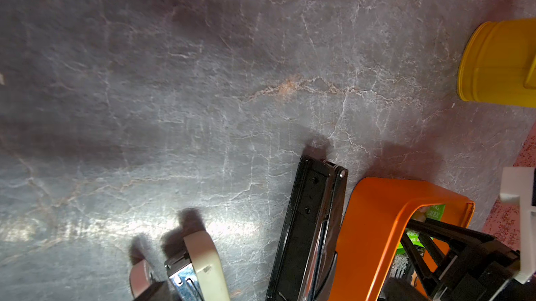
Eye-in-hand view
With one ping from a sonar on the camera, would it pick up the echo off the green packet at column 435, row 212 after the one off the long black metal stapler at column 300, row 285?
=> Yes.
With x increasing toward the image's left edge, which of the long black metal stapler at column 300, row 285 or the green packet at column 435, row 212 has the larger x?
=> The long black metal stapler.
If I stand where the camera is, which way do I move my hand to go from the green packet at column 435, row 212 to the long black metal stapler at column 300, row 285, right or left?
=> Left.
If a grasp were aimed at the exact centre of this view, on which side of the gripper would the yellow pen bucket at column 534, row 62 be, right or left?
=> Right.
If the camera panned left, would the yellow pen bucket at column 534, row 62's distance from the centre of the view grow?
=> Yes.
